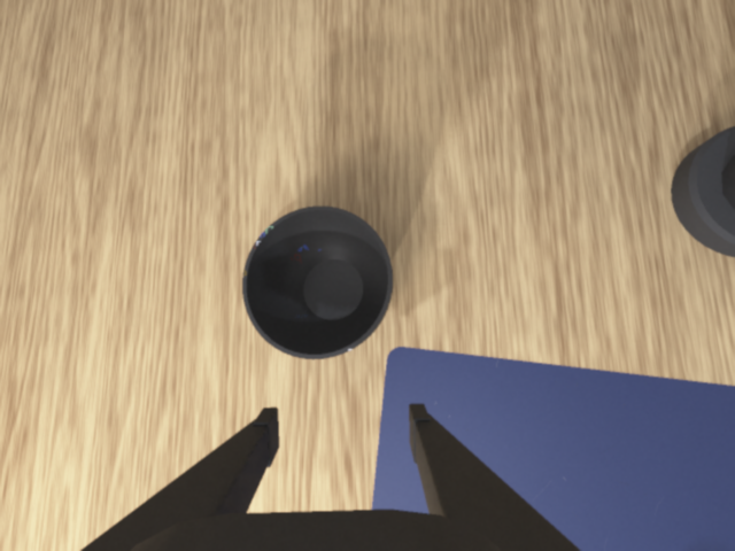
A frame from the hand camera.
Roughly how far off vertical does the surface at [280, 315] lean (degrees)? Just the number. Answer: 31
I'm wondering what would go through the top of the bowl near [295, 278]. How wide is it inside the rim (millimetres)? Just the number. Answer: 94
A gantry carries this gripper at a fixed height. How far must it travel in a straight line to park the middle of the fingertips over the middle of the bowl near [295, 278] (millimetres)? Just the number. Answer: 79
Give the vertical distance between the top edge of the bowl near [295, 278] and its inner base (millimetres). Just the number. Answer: 48
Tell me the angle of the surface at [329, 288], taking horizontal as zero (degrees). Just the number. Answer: 0
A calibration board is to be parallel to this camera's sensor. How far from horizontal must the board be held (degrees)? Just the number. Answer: 12
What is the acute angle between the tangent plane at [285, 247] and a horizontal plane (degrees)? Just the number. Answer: 66
